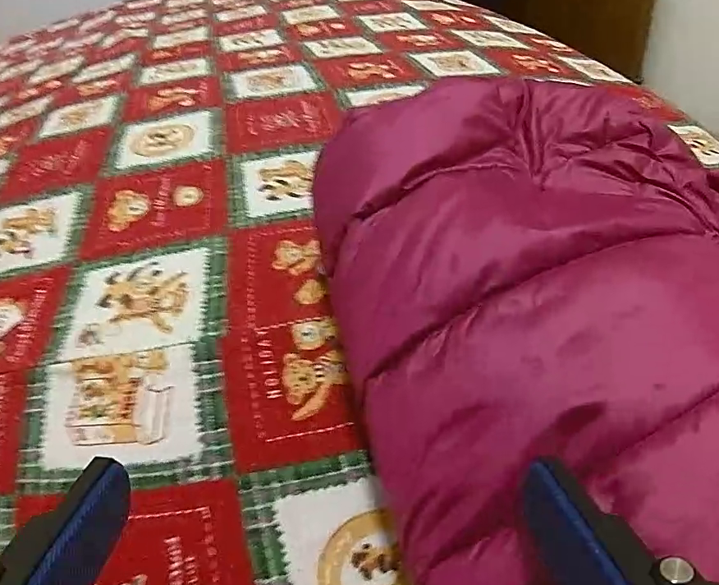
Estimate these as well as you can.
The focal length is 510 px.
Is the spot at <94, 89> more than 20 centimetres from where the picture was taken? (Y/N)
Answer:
Y.
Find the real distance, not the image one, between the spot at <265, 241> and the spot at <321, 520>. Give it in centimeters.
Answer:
17.8
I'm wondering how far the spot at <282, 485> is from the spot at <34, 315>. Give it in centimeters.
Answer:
19.0
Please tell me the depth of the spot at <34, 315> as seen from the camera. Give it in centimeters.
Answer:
26.2
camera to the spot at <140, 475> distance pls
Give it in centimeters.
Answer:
19.2
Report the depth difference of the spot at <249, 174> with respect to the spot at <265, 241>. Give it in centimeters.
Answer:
5.6
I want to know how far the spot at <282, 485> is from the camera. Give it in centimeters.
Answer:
19.2
